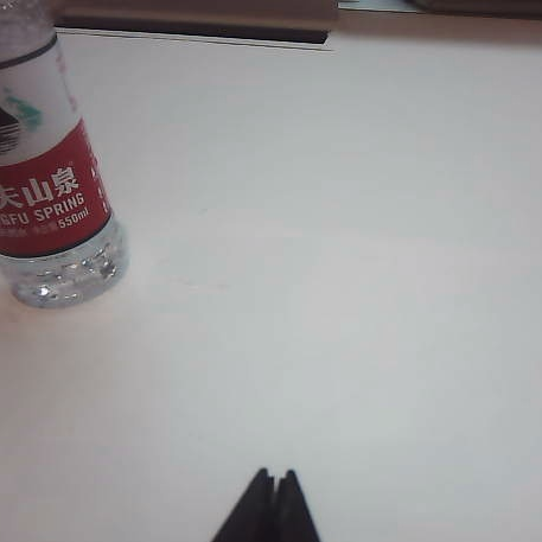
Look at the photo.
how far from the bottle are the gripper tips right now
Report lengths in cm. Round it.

21

